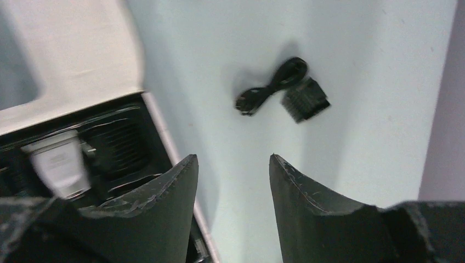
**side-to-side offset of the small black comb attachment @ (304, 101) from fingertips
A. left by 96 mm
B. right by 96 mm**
B

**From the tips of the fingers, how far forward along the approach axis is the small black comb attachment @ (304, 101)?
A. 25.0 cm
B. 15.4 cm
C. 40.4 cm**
B

